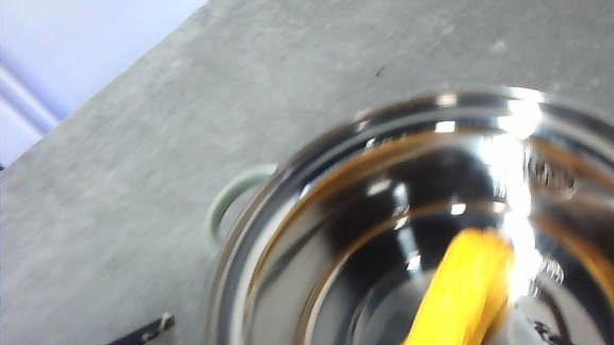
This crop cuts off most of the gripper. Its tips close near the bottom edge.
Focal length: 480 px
gripper translation to the yellow corn @ (445, 339):
right by 5.1 cm, down by 7.0 cm, forward by 10.2 cm
